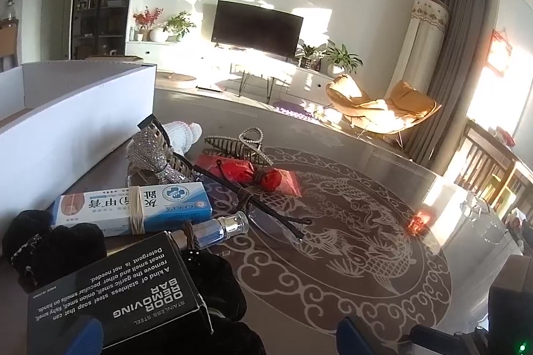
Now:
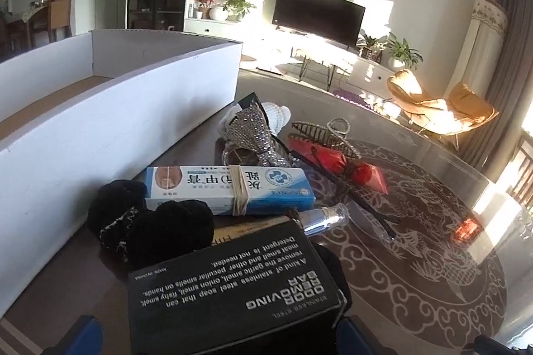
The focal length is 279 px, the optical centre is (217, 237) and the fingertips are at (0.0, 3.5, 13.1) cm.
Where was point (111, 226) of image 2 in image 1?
[18, 253]
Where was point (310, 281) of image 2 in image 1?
[170, 288]
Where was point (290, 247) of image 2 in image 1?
[157, 258]
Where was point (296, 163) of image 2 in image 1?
[200, 177]
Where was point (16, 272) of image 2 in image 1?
out of view
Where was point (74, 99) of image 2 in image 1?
out of view
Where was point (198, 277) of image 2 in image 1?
[78, 292]
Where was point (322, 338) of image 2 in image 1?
[210, 342]
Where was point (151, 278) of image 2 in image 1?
[45, 296]
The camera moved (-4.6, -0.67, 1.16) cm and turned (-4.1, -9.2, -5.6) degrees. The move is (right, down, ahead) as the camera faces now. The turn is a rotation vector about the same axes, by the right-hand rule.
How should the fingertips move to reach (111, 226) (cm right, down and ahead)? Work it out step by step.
Match in image 1: (18, 253)
Lens distortion: too large to triangulate
Depth ≈ 17.3 cm
Right of the camera ≈ -6.9 cm
Down from the camera ≈ -0.7 cm
Offset = (right, down, depth) - fingertips = (-6.9, -0.7, 17.3) - (0.0, 3.5, 13.1) = (-6.9, -4.2, 4.2) cm
Would closing now pinch that exact spot? no
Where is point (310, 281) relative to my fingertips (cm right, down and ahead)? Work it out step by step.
Match in image 1: (170, 288)
Lens distortion: small
Corrected for the turn = (170, 288) rotated by (4.1, 9.2, 5.6) degrees = (212, 264)
Parallax in x = 212 - 310 = -98 px
Pixels from centre = 212 - 217 = -5 px
Depth = (focal length · move right - pixels from centre · move ahead) / parallax = (279 · (-4.6) - (-5) · 1.16) / (-98) = (-1283.4 - (-5.8)) / (-98) = -1277.6 / (-98) = 13.0 cm
Right of the camera ≈ 4.5 cm
Down from the camera ≈ 2.2 cm
Offset = (right, down, depth) - fingertips = (4.5, 2.2, 13.0) - (0.0, 3.5, 13.1) = (4.5, -1.3, -0.1) cm
Would closing now pinch that exact spot? maybe
